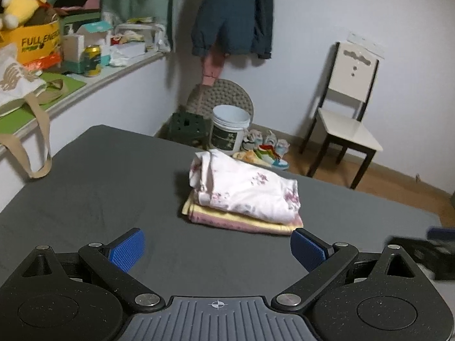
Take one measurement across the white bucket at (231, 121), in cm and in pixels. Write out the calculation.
Actual span ≈ 20.8 cm
Edge pixels: (212, 122), (243, 135)
Apparent span = √((243 - 212)² + (135 - 122)²) = 34 px
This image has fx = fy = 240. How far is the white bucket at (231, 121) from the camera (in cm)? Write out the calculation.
Depth = focal length · actual span / apparent span = 240 · 20.8 / 34 = 146.8 cm
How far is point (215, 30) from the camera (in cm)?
101.4
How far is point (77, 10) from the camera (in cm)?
84.9
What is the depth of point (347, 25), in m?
1.226
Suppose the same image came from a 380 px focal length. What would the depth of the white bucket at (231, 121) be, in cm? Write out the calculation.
Depth = focal length · actual span / apparent span = 380 · 20.8 / 34 = 232.5 cm
